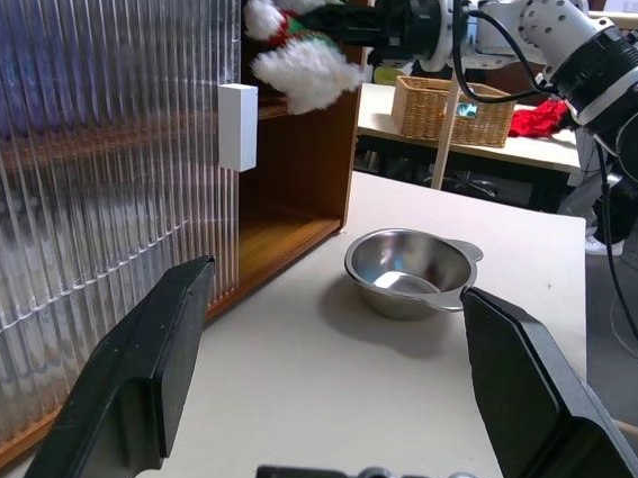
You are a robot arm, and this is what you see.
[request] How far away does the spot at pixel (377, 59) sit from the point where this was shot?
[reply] 15.3 inches or so.
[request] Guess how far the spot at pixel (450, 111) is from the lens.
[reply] It's about 35.8 inches away.
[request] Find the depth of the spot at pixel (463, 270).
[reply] 16.2 inches.
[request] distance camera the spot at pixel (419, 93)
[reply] 41.1 inches from the camera.
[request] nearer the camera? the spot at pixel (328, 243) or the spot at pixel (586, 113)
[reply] The spot at pixel (586, 113) sits closer.
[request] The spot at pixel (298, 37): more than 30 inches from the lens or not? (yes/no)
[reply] No.
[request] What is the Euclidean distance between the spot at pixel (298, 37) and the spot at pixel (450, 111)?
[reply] Looks like 25.0 inches.
